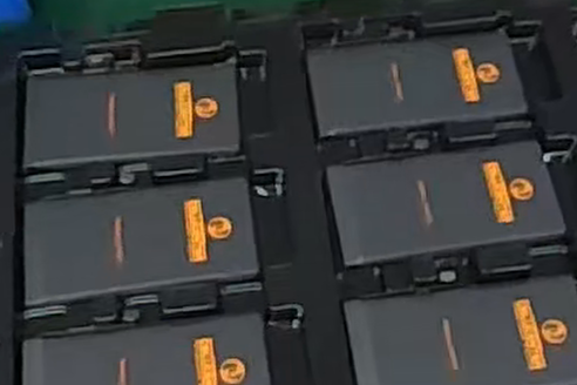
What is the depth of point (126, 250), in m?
0.362
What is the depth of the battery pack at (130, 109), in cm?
38.6
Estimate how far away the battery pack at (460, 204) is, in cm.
37.3
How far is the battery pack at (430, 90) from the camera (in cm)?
39.4
